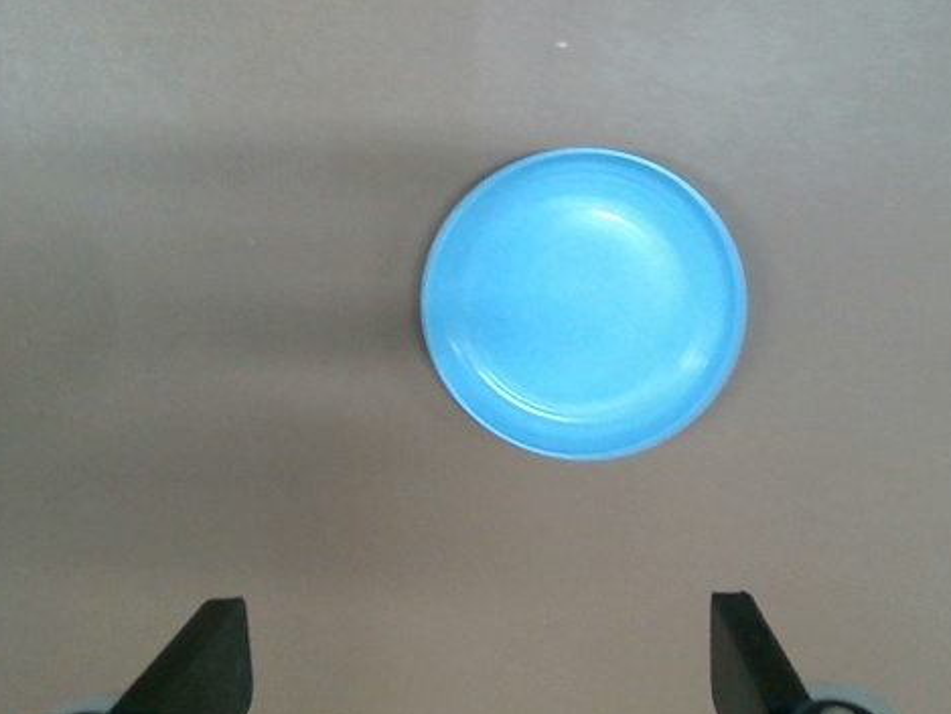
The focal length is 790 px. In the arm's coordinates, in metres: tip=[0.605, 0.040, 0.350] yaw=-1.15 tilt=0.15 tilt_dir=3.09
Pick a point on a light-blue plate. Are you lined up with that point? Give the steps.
Light-blue plate: at (582, 299)
Where the gripper would land: (547, 282)
Gap right in the image ≈ 0.022 m
Gap up in the image ≈ -0.010 m
Image right, in the arm's axes = (cos(yaw), sin(yaw)) = (cos(-1.15), sin(-1.15)) = (0.408, -0.913)
Image up, in the arm's axes = (-sin(yaw), cos(yaw)) = (0.913, 0.408)
Move = gap right × image right + gap up × image up = 0.022 × (0.408, -0.913) + (-0.010) × (0.913, 0.408) = (0.000, -0.024) m
Target = tip + move = (0.605, 0.040) + (0.000, -0.024) = (0.605, 0.016) m
Length of the move = √(0.000² + (-0.024)²) = 0.024 m
Lined up (within 0.02 m)? 0.024 ≥ 0.02, so no
